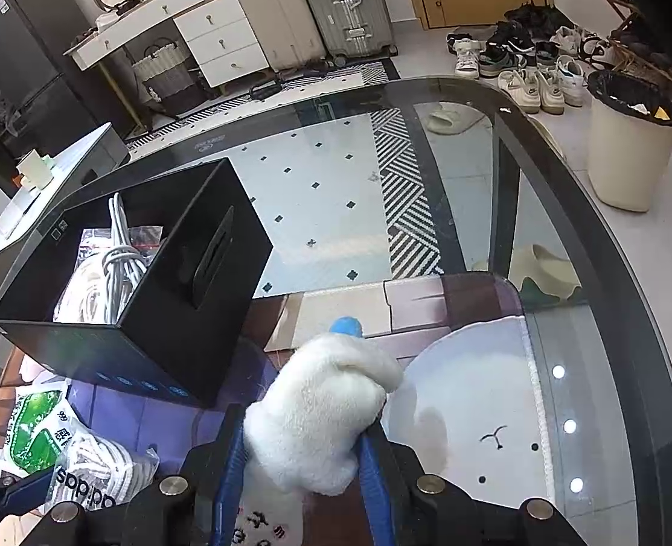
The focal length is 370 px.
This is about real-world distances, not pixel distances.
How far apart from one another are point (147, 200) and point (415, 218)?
0.692 meters

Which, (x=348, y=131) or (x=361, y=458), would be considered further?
(x=348, y=131)

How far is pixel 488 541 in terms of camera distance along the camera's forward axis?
0.059 m

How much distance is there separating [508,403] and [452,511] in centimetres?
9.4

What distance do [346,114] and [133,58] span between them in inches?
90.09

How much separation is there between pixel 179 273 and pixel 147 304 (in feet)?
0.082

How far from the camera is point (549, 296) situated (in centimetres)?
17.5

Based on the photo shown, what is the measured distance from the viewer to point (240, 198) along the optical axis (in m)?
0.208

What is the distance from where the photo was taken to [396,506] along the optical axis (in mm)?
68

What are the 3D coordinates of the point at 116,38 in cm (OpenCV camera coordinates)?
(-109.0, -130.8, 141.7)

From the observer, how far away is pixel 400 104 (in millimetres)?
397

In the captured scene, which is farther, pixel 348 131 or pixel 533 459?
pixel 348 131

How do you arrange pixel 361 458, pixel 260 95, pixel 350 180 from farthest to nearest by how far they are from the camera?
pixel 260 95 → pixel 350 180 → pixel 361 458

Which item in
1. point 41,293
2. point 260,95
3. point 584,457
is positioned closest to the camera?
point 584,457

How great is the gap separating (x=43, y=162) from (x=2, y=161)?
74.37 inches

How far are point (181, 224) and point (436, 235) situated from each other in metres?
0.697

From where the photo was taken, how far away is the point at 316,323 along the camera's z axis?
196 millimetres

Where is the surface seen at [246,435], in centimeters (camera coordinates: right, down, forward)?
(-2.5, 4.6, 9.6)

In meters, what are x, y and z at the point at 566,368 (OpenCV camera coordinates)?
(0.110, 0.040, 0.146)

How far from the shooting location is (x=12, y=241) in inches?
29.41

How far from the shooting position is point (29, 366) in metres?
0.243

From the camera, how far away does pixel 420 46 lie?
5.422 ft

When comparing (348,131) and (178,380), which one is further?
(348,131)
